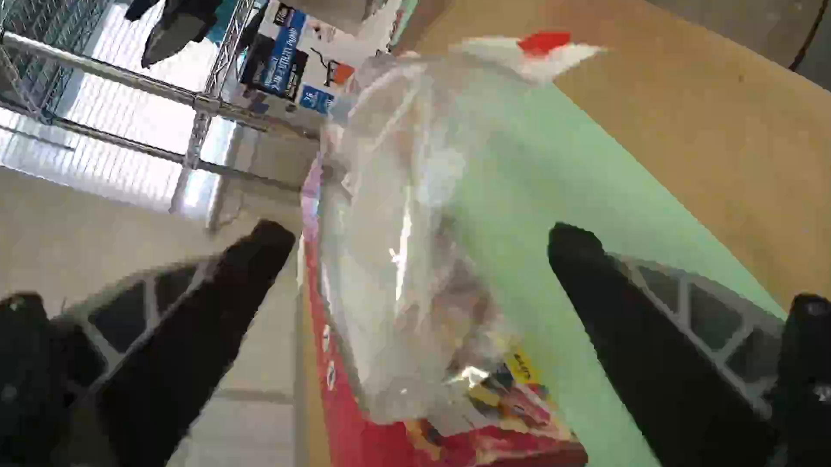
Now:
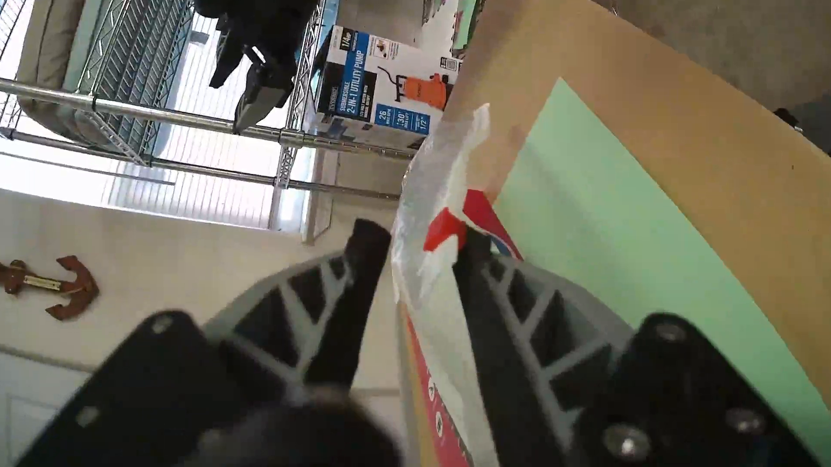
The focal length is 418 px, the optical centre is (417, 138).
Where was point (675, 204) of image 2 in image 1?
[611, 134]
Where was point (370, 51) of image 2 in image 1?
[304, 31]
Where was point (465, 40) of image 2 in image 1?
[402, 34]
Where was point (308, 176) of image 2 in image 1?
[221, 159]
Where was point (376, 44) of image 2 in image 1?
[312, 25]
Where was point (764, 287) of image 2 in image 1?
[711, 204]
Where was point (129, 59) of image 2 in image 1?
[47, 2]
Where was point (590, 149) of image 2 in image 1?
[522, 98]
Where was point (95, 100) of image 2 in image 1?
[4, 32]
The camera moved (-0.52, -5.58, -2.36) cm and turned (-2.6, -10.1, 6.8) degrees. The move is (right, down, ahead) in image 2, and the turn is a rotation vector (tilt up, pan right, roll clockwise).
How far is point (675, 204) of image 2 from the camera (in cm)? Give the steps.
Match in image 1: (611, 134)
Lens distortion: too large to triangulate
Depth by eye ≈ 19.9 cm
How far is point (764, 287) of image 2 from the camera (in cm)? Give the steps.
Match in image 1: (711, 204)
Lens distortion: too large to triangulate
Depth by eye ≈ 14.7 cm
